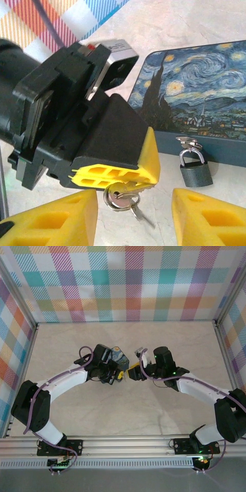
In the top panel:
Prompt: Exercise: find the lateral displacement from the fingertips to the silvery key at pixel (123, 190).
Response: I need to move sideways to line up with the silvery key at pixel (123, 190), and the move is 0.7 centimetres left.

Prompt: How much more must the gripper move forward for its fingers to be level with the swirl-painted box at pixel (215, 98)?
Response: Along where the gripper points, the separation between its tips and the swirl-painted box at pixel (215, 98) is 13.1 centimetres.

Prompt: Am I, at my fingertips, closer than 10 centimetres to the small dark padlock at pixel (195, 168)? True or false?
Response: false

Prompt: How far forward, along the gripper's axis, is the silvery key at pixel (123, 190) from the tips of the jaws?
Response: The fingertips would draw level with the silvery key at pixel (123, 190) after a forward move of 3.6 centimetres.

Prompt: Left or right of the gripper: the swirl-painted box at pixel (215, 98)?
Response: Aligning the TCP with the swirl-painted box at pixel (215, 98) requires a shift to the right.

